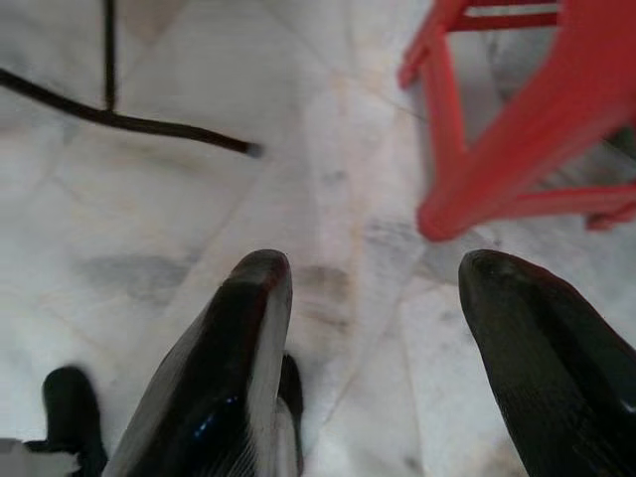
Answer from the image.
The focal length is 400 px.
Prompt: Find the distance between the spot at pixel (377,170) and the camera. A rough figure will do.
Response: around 28 inches

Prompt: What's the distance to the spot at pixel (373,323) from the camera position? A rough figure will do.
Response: around 26 inches

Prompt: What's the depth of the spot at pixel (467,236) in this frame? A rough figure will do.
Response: around 27 inches

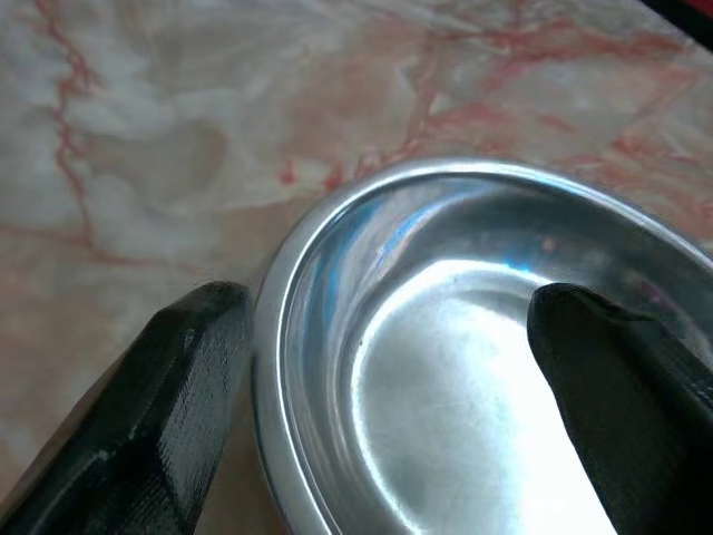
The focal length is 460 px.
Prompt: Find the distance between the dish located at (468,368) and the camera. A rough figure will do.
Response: around 7 inches

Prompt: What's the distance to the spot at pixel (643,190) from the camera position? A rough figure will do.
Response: around 11 inches

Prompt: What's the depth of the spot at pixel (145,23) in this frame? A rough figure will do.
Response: around 12 inches

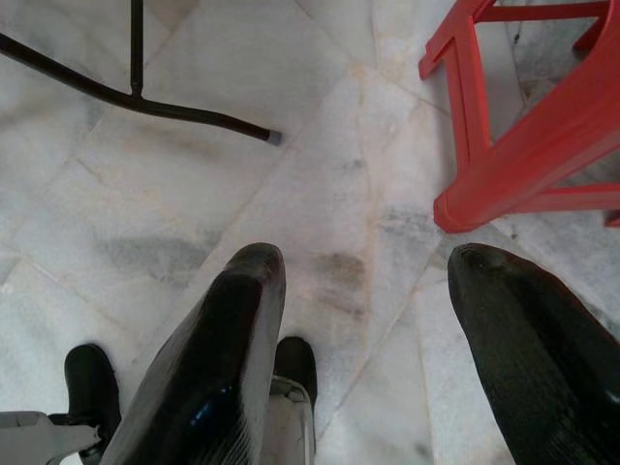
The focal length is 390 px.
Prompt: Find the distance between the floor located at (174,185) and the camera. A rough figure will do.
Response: around 28 inches

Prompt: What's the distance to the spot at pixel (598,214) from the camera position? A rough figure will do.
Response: around 27 inches

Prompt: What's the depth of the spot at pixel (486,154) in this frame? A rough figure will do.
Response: around 20 inches

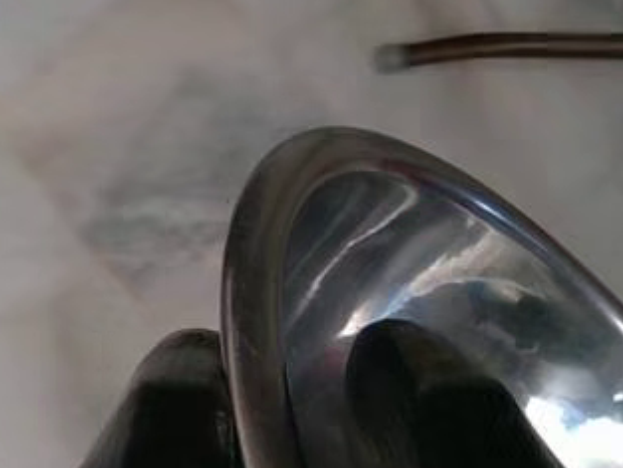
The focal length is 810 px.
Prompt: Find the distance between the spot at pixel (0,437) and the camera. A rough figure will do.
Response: around 25 inches

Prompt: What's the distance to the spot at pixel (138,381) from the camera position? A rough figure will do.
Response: around 3 inches

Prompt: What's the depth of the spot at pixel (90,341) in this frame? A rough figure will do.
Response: around 27 inches

